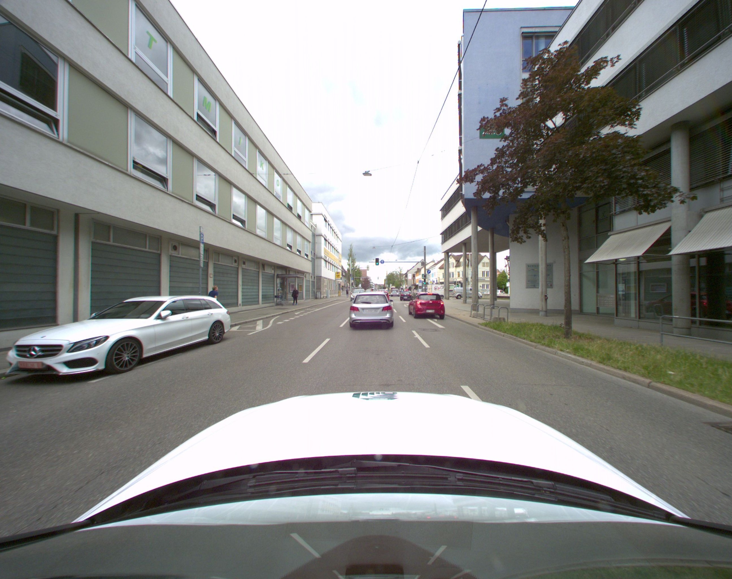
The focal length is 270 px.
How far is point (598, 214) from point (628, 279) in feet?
20.8

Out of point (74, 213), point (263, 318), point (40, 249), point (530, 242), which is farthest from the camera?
point (530, 242)

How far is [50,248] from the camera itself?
8.01 meters

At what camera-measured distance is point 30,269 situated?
7530 mm

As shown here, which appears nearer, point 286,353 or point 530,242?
point 286,353

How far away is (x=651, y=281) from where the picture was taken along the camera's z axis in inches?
471

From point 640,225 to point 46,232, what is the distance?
2034 cm

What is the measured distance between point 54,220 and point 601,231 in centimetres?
2441

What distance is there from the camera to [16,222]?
23.7 ft

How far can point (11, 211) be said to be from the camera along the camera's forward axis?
7.12 meters

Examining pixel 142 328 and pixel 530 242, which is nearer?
pixel 142 328

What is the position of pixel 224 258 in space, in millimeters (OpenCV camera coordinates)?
(-9244, -1845, 17325)

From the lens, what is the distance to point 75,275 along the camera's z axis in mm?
8607

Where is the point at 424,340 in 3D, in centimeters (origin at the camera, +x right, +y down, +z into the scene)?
(165, 159, 844)

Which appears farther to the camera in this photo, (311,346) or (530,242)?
(530,242)

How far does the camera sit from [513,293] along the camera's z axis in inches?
775

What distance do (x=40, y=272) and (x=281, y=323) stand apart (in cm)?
778

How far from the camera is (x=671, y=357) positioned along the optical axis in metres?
5.51

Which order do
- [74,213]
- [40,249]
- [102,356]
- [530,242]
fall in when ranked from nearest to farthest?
[102,356] < [40,249] < [74,213] < [530,242]

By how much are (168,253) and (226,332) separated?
6.52 metres

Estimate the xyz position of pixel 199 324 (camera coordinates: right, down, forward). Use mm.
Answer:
(-4685, 978, 7481)

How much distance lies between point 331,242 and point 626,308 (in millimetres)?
45823

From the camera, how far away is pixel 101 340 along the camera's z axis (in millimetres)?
5108
